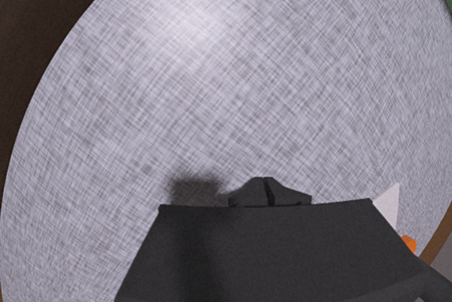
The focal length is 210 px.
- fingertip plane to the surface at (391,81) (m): 0.055
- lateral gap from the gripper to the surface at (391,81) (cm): 15.0 to the right
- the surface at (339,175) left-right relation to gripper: right
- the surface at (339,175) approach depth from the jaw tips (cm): 2.6
